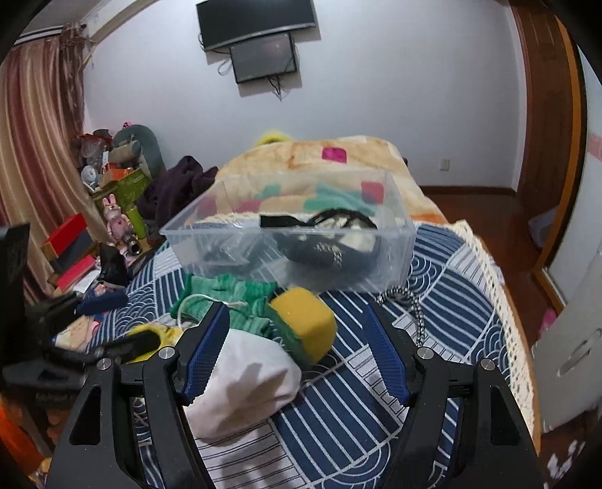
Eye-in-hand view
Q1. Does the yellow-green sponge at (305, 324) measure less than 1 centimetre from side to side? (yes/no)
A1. No

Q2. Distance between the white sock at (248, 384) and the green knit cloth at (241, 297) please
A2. The distance is about 9.2 centimetres.

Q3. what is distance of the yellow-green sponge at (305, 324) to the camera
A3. Close to 12.7 centimetres.

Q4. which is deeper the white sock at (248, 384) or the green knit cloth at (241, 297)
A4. That's the green knit cloth.

